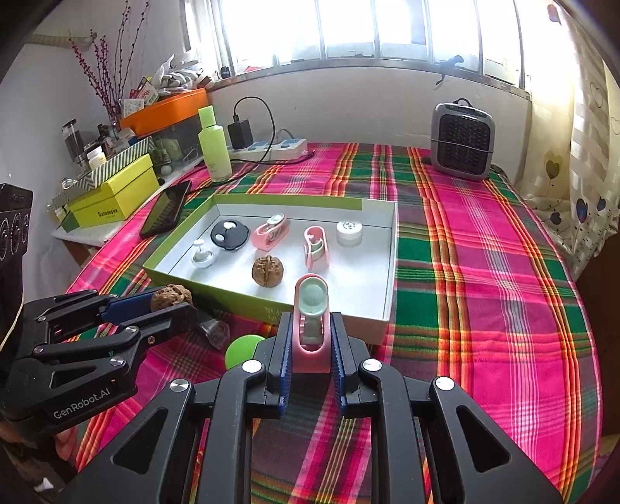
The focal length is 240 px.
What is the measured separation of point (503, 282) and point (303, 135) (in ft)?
1.997

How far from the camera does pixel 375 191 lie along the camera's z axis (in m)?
0.322

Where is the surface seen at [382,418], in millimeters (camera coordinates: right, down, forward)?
(21, 44, 54)

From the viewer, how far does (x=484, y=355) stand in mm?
137

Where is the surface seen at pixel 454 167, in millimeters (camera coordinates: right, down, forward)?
(257, -163, 339)

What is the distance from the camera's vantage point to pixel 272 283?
0.683 feet

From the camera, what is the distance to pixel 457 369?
0.450 feet

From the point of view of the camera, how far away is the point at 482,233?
237 mm

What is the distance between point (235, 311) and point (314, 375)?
0.086 metres

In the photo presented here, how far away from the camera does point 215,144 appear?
0.387 metres

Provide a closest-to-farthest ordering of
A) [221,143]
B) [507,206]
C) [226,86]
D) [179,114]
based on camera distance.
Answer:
[507,206] → [221,143] → [179,114] → [226,86]

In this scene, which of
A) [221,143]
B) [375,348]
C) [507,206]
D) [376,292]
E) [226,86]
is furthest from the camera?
[226,86]

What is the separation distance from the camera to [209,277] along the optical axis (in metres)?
0.238

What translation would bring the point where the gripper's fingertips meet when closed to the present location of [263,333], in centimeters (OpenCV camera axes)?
(-3.7, 2.3, 5.6)

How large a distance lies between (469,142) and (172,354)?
49.7cm

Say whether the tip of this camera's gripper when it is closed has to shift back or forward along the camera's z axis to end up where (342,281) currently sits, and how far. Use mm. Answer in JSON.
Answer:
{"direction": "forward", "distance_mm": 84}

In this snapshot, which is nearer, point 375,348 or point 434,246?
point 375,348

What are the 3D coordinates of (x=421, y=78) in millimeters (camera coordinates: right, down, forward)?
(281, -448, 410)

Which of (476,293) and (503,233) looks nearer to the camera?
(476,293)

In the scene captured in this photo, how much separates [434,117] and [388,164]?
13.0cm

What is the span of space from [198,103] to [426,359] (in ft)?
2.484

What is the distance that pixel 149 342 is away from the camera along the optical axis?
104 millimetres

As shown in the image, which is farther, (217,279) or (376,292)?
(217,279)

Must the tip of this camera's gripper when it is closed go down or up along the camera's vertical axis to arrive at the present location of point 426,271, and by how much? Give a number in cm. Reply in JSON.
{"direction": "up", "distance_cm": 2.5}

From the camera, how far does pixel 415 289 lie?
0.644ft

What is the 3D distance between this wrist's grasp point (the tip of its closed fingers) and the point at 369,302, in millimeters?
81
